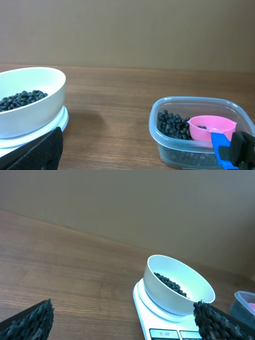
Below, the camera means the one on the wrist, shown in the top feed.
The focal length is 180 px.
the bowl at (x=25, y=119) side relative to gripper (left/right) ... Left
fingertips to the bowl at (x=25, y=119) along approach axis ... 141 mm
